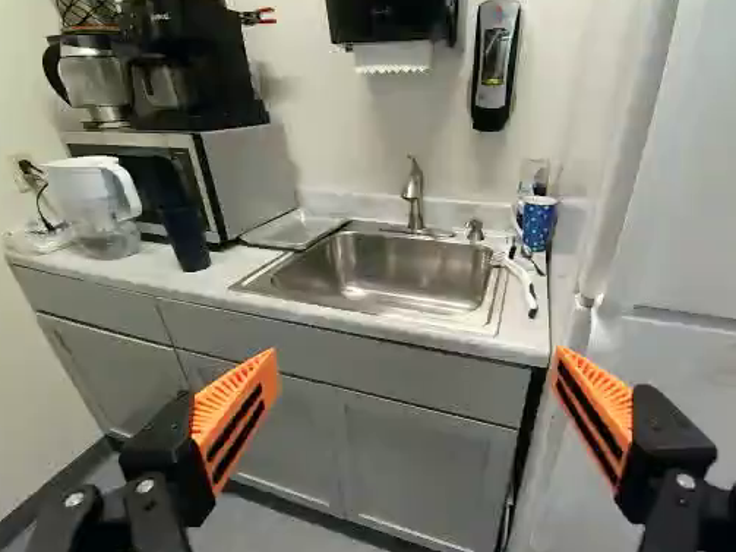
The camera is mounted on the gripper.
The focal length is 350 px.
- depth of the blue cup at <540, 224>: 33.8 inches.
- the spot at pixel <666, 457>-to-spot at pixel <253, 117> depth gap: 38.6 inches.
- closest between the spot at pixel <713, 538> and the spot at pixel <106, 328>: The spot at pixel <713, 538>.
